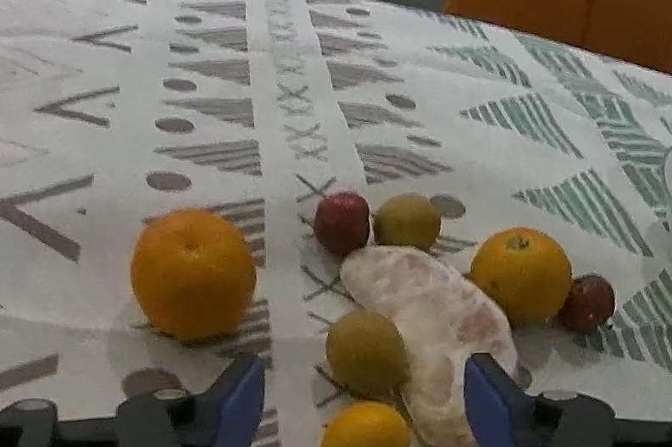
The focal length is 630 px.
How far should the jaws open to grab the red fruit at (342, 215)? I need it in cm. About 2.2 cm, judging by the image.
